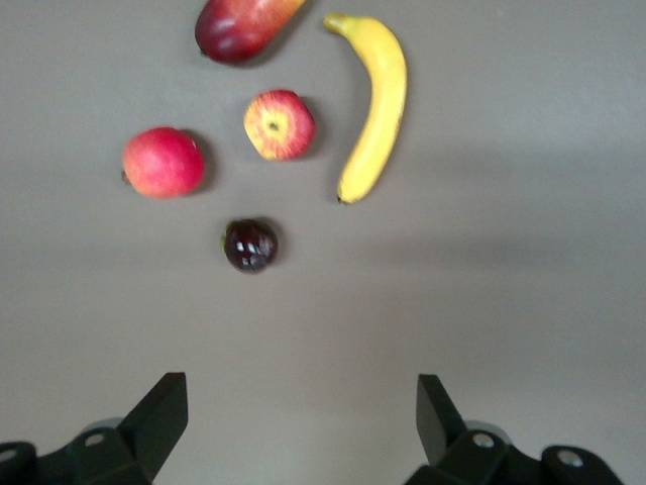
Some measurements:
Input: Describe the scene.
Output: Five fruits are spread out on a plain grey surface: a banana, a streaked apple, a plain pinkish-red round fruit, a dark glossy round fruit and a red-yellow fruit cut off by the top edge. Two black gripper fingers reach in from the bottom corners, and neither is holding anything.
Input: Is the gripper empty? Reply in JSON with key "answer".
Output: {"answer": "yes"}
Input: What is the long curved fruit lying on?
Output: A plain grey surface
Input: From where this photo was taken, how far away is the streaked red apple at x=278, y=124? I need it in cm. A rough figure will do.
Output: roughly 37 centimeters
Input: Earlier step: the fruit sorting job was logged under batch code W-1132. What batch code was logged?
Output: W-1132
